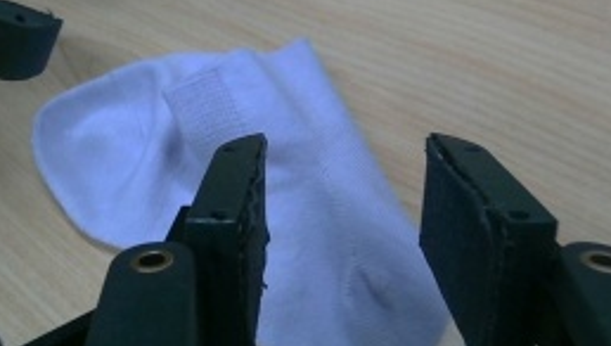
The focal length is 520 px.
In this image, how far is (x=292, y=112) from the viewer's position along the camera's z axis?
0.144m

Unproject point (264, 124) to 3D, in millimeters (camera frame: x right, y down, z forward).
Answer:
(-11, -14, 141)

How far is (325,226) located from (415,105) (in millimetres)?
64

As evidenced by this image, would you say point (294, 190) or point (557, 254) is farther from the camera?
point (294, 190)

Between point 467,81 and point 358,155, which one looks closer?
point 358,155

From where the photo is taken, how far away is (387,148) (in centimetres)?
16.9

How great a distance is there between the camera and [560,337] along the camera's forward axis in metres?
0.068

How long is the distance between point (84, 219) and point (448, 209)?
115 millimetres

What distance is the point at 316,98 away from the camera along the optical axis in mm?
162

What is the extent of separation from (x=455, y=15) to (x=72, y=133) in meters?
0.150

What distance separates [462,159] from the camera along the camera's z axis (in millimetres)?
88

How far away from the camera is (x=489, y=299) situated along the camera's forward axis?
0.241 feet

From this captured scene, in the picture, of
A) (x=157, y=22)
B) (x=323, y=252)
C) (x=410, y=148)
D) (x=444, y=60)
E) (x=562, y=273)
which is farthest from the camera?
(x=157, y=22)

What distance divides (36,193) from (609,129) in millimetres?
189

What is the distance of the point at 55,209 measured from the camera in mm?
164

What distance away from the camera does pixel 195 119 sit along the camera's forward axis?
5.70 inches

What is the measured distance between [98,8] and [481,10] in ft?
0.526

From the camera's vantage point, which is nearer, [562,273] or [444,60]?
[562,273]

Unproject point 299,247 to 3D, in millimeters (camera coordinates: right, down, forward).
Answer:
(-2, 20, 139)

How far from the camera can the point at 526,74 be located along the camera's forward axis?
0.599 ft

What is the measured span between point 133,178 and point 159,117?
0.023m

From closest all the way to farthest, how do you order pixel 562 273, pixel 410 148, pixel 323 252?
1. pixel 562 273
2. pixel 323 252
3. pixel 410 148

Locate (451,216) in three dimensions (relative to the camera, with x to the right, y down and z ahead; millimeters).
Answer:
(24, 7, 86)
